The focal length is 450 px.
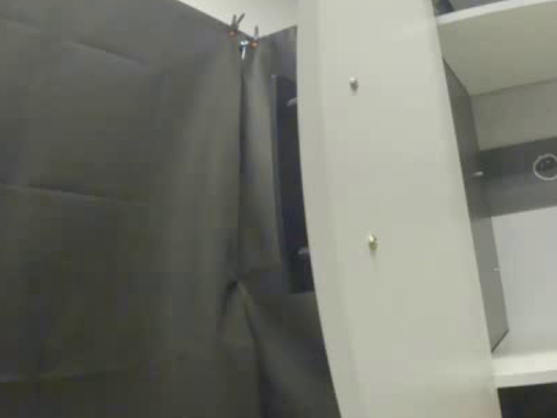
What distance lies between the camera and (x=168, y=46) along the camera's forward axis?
1.182 meters

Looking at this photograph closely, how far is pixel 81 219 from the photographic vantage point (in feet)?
2.909

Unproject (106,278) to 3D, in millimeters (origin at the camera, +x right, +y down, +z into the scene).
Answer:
(-381, 155, 889)

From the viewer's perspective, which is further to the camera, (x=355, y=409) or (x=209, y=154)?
(x=209, y=154)

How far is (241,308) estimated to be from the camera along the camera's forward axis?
38.39 inches

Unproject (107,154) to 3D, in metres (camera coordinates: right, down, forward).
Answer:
(-0.409, -0.137, 0.971)

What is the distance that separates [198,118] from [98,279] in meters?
0.493

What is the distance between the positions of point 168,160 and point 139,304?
0.392 meters

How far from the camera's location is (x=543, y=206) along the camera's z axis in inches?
24.71

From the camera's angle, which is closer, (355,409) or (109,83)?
(355,409)

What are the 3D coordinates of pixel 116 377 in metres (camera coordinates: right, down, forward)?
(-0.371, 0.370, 0.821)

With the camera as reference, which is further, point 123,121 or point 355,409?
point 123,121

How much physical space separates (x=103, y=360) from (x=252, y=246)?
1.427 ft

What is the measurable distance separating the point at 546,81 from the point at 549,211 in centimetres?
27.4

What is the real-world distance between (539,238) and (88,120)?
0.988 m

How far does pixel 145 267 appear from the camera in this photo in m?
0.961

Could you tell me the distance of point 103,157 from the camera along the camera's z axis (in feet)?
3.160

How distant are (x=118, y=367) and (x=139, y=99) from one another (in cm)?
69.7

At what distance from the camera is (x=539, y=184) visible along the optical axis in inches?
25.03

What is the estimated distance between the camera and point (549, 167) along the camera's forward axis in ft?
2.065

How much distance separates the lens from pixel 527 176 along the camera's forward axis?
65.0 cm
